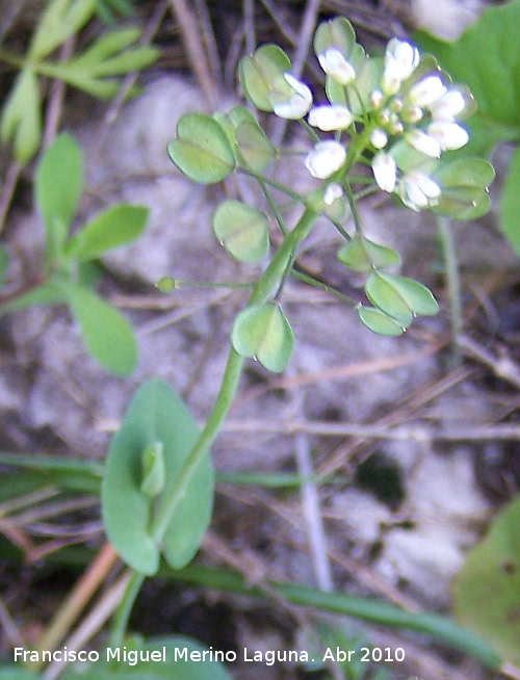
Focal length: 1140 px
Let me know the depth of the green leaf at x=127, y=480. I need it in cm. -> 10.1
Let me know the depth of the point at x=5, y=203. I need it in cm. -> 12.9
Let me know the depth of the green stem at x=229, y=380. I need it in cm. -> 8.5
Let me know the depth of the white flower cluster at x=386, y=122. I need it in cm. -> 7.6
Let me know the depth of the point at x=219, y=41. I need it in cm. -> 13.0
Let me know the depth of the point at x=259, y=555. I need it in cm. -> 12.2
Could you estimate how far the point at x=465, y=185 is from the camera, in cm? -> 7.9
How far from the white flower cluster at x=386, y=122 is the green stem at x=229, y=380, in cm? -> 2.2
